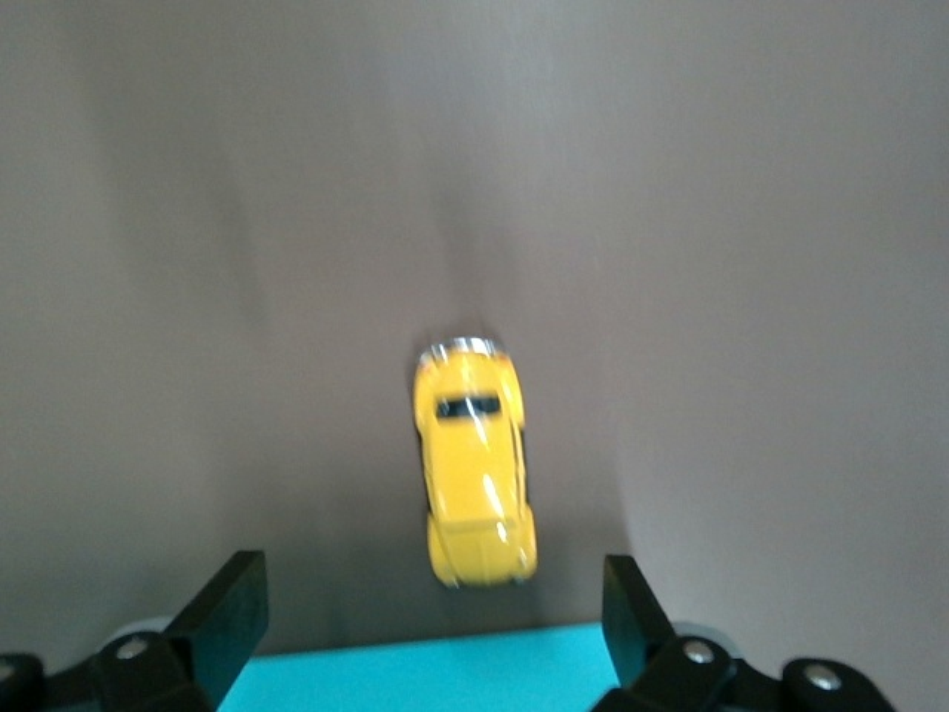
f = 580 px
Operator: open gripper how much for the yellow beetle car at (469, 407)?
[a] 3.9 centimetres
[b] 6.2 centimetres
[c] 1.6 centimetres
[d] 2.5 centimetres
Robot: [a] 3.9 centimetres
